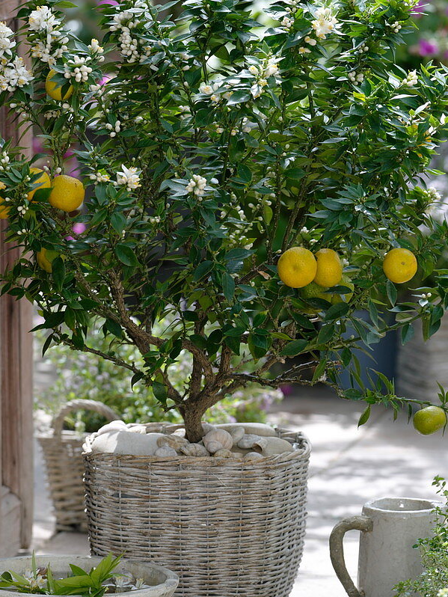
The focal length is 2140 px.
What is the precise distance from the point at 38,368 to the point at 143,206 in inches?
317

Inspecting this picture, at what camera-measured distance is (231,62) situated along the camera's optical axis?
473 centimetres

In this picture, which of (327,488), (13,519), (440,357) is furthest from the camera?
(440,357)

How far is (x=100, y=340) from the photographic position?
7.60 meters

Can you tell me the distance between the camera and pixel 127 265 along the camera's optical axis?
477 cm

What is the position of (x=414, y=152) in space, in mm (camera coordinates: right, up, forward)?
(410, 315, 4607)

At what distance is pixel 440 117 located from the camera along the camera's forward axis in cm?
476

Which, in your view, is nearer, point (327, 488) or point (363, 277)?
point (363, 277)

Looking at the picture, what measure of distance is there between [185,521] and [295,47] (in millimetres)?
1202

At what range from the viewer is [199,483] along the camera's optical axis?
5024mm

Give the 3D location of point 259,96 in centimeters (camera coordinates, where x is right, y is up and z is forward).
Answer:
(7, 42, 439)

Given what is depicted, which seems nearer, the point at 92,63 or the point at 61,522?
the point at 92,63

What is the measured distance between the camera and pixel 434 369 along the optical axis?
10.3 m

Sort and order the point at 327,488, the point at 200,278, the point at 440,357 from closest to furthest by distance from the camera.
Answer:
the point at 200,278, the point at 327,488, the point at 440,357

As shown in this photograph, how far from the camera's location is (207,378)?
5.37 metres

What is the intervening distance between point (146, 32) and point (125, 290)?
0.64 meters

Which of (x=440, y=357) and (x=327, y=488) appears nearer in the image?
(x=327, y=488)

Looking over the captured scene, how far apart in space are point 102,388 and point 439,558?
295 centimetres

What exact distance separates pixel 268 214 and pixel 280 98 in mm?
327

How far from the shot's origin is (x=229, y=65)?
497 cm

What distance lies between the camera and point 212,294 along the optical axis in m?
4.74

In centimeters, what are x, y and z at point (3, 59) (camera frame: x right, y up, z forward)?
(-48, 52, 469)

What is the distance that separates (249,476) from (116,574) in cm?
44
